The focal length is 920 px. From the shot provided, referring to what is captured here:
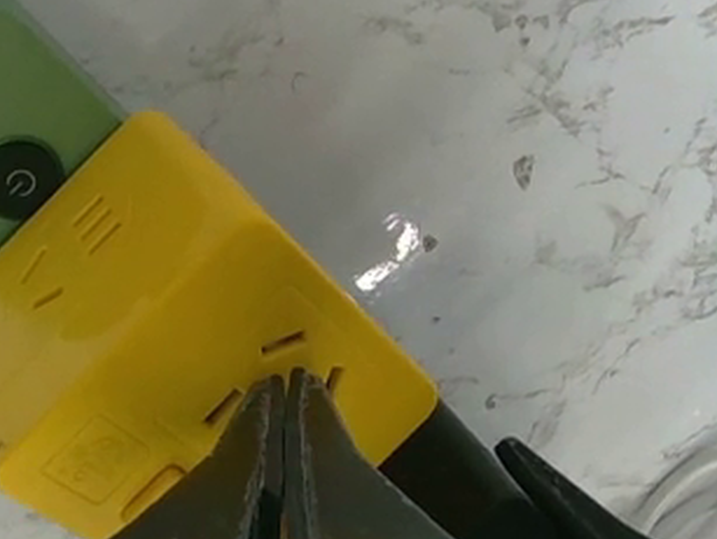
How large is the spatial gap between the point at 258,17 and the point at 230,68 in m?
0.01

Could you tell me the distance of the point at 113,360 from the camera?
137 millimetres

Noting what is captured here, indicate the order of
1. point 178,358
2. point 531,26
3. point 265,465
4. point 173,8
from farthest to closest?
point 531,26 → point 173,8 → point 178,358 → point 265,465

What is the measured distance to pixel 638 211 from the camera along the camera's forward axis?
290mm

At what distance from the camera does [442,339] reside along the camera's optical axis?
28.4 cm

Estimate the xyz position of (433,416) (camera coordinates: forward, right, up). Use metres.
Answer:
(0.190, 0.015, -0.030)

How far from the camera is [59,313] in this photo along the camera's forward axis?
151mm

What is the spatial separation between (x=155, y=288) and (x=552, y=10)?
14.9 cm

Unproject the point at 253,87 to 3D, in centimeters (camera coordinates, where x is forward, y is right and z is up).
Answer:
(22.0, -2.6, 4.4)

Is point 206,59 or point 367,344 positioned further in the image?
point 206,59

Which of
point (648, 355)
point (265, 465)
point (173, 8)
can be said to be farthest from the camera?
point (648, 355)

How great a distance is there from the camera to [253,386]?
14.1cm

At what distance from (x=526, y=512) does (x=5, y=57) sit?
138mm

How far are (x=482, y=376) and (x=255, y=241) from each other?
6.86 inches

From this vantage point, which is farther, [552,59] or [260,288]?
[552,59]

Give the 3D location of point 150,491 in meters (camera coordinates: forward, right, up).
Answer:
(0.148, -0.034, -0.037)

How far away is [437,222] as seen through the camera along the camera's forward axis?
10.31 inches

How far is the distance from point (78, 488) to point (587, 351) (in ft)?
0.68

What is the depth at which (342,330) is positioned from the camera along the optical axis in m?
0.15

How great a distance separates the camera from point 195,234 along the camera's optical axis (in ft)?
0.46

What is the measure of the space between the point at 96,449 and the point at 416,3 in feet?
0.45

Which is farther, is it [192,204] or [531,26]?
[531,26]

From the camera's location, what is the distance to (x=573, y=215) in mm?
280
